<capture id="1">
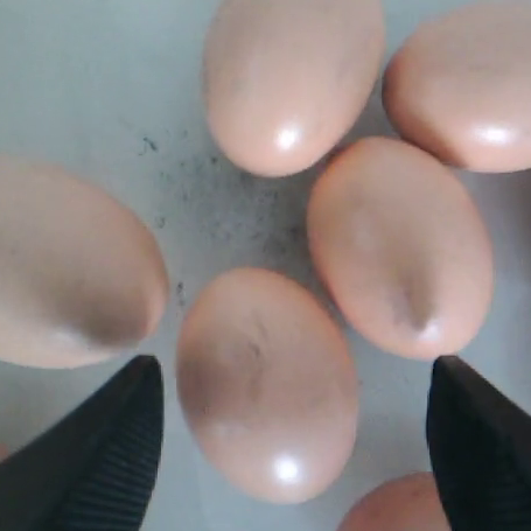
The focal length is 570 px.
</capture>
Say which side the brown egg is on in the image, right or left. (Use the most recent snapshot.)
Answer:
right
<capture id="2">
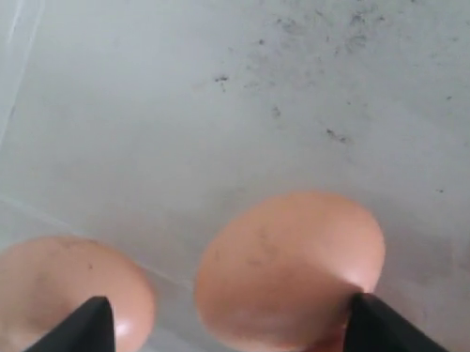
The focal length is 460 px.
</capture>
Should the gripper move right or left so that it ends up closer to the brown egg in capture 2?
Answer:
left
